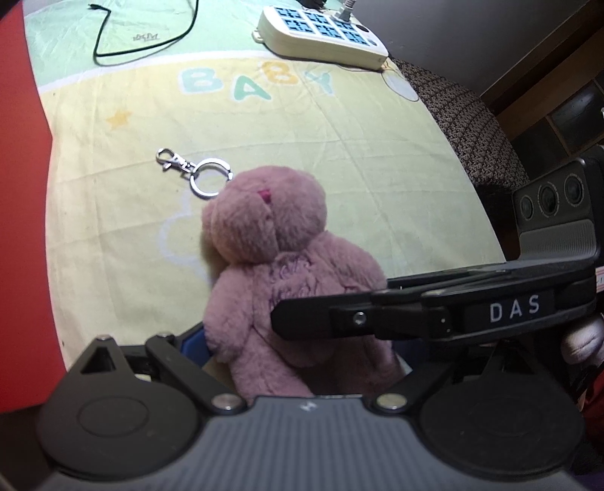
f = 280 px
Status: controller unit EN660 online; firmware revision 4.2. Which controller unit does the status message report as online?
EN660

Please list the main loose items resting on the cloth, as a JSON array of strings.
["pink plush toy", "metal key ring with clasp", "white power strip", "black cable"]

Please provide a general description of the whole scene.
A pinkish plush toy sits between the black jaws of a gripper, on a surface covered with a pale yellow and green cloth printed with colourful letters. A metal key ring with a clasp lies just behind the toy, while a white power strip and a black cable are further back. A red surface is visible along the left edge.

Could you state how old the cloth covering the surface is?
Its age cannot be determined from the photo.

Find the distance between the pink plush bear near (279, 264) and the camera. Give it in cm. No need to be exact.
13

